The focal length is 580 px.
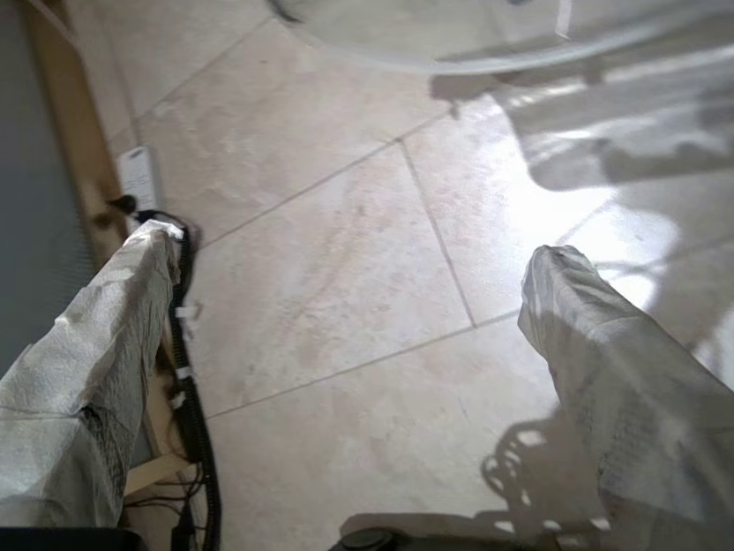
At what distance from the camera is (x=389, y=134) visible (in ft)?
3.378

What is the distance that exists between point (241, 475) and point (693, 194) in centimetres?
90.8

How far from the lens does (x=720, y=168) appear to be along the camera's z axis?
81.3cm

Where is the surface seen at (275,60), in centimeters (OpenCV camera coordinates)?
(-18.6, -42.6, 113.8)

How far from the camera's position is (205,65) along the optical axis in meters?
1.236

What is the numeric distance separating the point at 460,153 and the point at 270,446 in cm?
65.6

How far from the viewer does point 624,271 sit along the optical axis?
34.00 inches

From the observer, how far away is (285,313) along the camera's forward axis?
113.6 cm

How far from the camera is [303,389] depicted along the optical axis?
112.4 cm

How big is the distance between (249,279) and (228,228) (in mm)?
122

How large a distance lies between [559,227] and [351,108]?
423 millimetres

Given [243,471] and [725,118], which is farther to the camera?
[243,471]

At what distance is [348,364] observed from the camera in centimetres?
107.7

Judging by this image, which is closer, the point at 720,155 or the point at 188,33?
the point at 720,155

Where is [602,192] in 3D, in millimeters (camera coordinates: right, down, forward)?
(332, -119, 877)

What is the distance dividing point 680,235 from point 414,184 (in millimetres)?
398

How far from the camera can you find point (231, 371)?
1.183m

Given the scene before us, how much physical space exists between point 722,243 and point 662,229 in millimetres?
72

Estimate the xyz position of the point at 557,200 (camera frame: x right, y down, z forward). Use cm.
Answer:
(27.9, -11.2, 90.4)

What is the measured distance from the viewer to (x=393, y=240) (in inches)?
40.42
